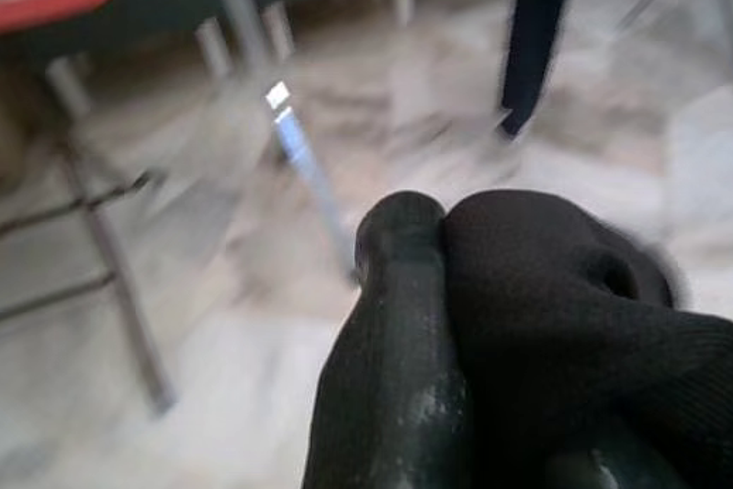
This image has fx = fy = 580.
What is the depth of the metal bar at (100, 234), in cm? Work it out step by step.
Actual size: about 45.1 cm
Opposite edges: (64, 140), (167, 407)
Size in pixels = sqrt((167 - 64)^2 + (407 - 140)^2) = 286 px
Distance = focal length * actual size / size in pixels = 580 * 45.1 / 286 = 91.5 cm
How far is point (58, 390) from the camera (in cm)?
96.3
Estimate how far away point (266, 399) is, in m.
0.914
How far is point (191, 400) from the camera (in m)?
0.925
